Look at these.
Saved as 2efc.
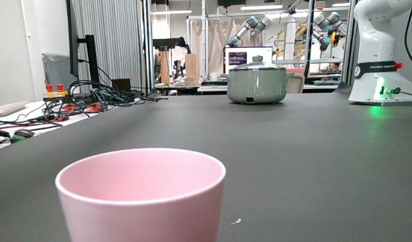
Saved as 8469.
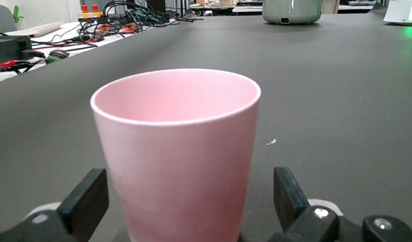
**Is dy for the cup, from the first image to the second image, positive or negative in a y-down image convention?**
negative

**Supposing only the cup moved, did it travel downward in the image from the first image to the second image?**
no

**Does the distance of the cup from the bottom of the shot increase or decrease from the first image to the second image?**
increase

